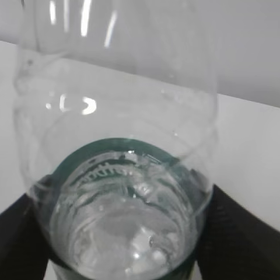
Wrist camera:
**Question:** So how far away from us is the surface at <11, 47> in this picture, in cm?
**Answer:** I'd estimate 44.9 cm.

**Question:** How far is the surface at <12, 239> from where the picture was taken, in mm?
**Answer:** Close to 74 mm.

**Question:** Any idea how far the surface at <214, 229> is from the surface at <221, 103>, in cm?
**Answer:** Looks like 22.6 cm.

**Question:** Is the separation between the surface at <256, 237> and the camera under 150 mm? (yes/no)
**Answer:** Yes

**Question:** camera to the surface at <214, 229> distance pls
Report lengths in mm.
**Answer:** Roughly 92 mm from the viewpoint.

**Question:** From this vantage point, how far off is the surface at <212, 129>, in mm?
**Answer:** It's roughly 271 mm from the lens.

